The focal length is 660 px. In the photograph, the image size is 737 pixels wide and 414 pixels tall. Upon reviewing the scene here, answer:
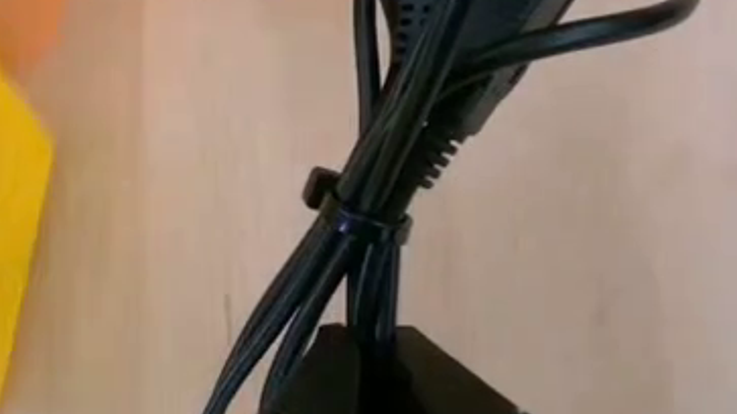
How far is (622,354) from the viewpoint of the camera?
17.5cm

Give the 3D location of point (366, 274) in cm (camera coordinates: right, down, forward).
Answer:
(-0.1, 1.0, 9.8)

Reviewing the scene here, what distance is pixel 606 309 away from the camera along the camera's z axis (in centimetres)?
17.8

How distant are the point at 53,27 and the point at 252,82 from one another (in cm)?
7.4

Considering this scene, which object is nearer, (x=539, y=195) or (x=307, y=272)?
(x=307, y=272)

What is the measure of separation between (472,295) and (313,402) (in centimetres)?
11.2

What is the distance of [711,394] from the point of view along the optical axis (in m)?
0.172

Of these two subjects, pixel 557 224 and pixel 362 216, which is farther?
pixel 557 224

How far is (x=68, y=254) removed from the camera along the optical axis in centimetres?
19.1

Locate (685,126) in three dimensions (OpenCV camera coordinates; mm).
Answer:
(85, -21, 190)

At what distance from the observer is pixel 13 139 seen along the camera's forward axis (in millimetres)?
170

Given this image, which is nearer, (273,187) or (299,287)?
(299,287)

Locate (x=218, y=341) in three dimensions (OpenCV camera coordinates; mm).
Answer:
(-43, 38, 181)

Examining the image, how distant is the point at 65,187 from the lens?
0.646 ft

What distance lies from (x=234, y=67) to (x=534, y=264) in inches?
4.18

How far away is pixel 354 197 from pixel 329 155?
99 mm

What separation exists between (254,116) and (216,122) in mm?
12

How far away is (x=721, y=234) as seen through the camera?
182 millimetres

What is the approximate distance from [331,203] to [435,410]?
0.035m

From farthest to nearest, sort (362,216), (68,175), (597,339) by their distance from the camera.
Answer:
1. (68,175)
2. (597,339)
3. (362,216)

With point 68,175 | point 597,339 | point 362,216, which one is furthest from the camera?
point 68,175

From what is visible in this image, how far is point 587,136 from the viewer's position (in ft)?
0.625

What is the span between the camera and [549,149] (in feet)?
0.625
